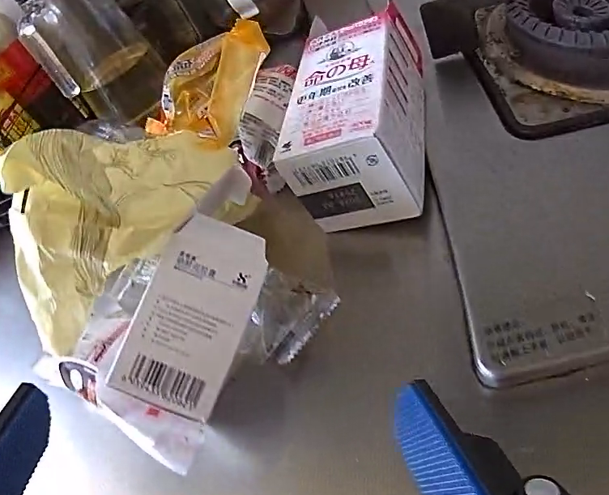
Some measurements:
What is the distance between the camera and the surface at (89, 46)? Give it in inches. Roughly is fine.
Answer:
14
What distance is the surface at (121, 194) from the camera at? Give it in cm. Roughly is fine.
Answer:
20
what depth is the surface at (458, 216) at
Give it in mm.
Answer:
239
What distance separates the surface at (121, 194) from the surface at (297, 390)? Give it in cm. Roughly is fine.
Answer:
12
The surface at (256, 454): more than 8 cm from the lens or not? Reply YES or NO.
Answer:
YES
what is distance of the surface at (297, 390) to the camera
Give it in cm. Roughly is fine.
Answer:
22
